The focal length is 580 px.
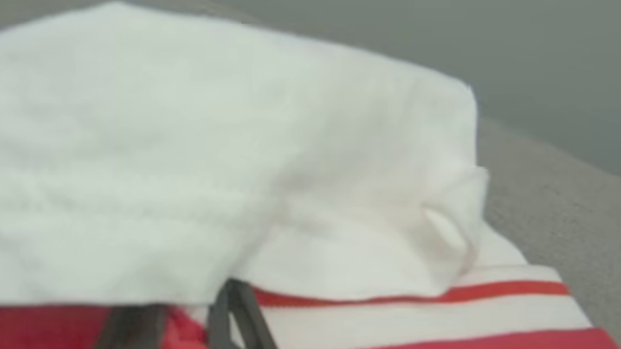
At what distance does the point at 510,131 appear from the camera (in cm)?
35.4

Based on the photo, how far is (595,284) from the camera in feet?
0.909

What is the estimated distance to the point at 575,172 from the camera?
1.119 ft

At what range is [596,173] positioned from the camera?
34.7 centimetres

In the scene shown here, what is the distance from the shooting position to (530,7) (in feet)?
1.652

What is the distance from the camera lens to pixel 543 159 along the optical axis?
0.341 metres

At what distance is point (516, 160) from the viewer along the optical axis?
0.333 metres

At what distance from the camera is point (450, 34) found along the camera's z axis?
0.546 metres

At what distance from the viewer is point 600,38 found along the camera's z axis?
493 millimetres
